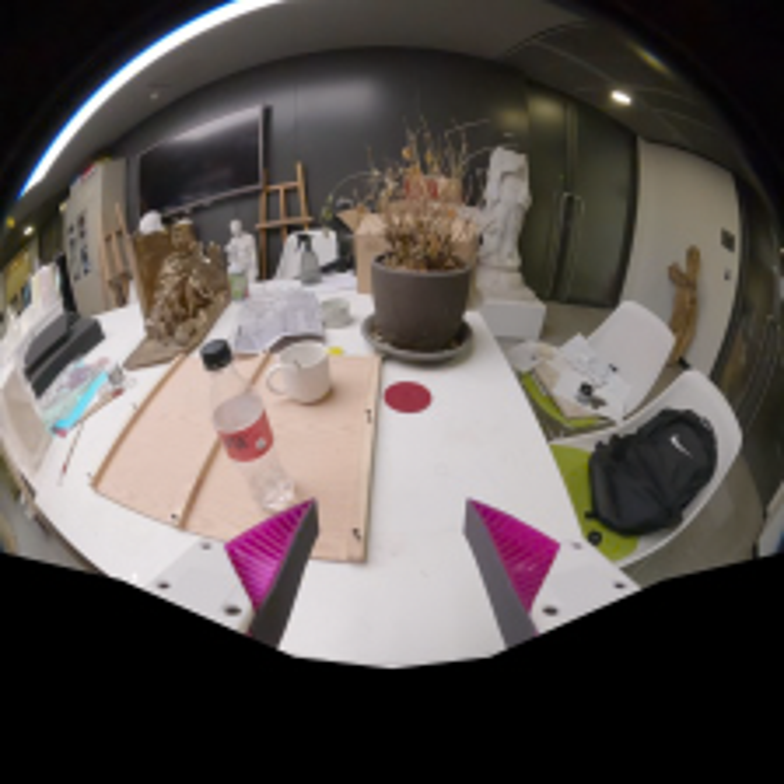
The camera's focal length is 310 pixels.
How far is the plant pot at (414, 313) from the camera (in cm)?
66.2
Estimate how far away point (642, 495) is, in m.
0.542
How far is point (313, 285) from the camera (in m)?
1.104
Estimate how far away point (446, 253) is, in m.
0.624
